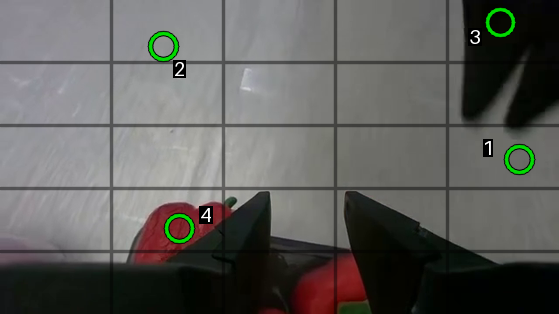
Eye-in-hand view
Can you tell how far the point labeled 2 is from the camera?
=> 12.2 inches
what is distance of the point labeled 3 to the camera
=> 5.3 inches
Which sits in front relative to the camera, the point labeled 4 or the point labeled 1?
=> the point labeled 4
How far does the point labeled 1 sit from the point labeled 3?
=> 9.9 inches
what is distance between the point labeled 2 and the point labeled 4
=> 9.5 inches
